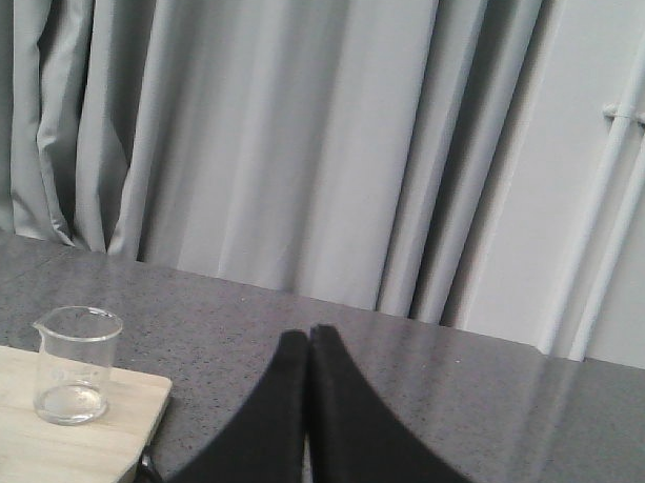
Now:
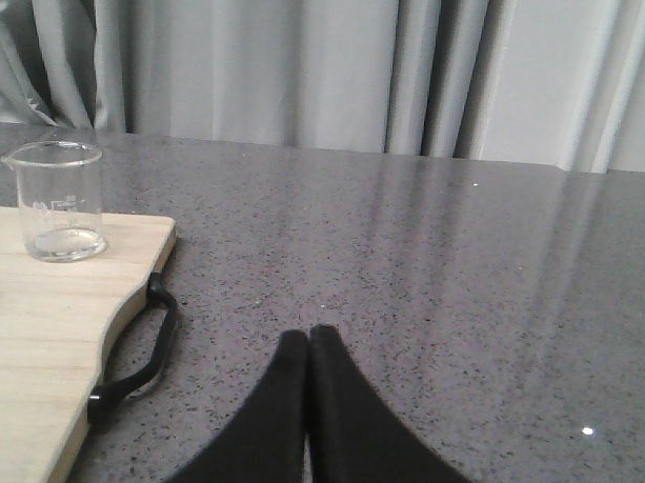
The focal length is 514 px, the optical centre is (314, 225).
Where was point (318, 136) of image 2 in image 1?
[315, 284]
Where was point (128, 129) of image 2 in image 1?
[139, 257]
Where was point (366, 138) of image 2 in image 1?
[360, 293]
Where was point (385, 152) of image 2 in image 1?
[376, 310]
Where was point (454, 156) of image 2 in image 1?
[440, 322]
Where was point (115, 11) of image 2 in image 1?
[150, 156]
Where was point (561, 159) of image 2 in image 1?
[540, 341]
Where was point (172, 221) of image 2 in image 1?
[169, 383]
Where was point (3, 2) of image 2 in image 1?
[52, 137]
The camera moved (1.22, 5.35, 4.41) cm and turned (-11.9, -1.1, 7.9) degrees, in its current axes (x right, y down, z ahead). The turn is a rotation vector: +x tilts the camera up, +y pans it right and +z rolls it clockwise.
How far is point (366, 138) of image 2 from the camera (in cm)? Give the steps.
Match in image 1: (360, 293)
Lens distortion: small
With the camera's turn undone = (360, 293) rotated by (11.9, 1.1, -7.9) degrees = (371, 179)
Disparity in y = 179 − 138 = 41 px
Pixels from centre = 179 − 225 = -46 px
Depth = (focal length × move down − pixels from centre × move ahead) / disparity = (514 × 5.35 − (-46) × 4.41) / 41 = (2749.9 − (-202.86)) / 41 = 2952.76 / 41 = 72.0 cm
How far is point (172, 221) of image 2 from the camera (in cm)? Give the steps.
Match in image 1: (169, 383)
Lens distortion: small
With the camera's turn undone = (169, 383) rotated by (11.9, 1.1, -7.9) degrees = (200, 288)
Disparity in y = 288 − 221 = 67 px
Pixels from centre = 288 − 225 = 63 px
Depth = (focal length × move down − pixels from centre × move ahead) / disparity = (514 × 5.35 − 63 × 4.41) / 67 = (2749.9 − 277.83) / 67 = 2472.07 / 67 = 36.9 cm
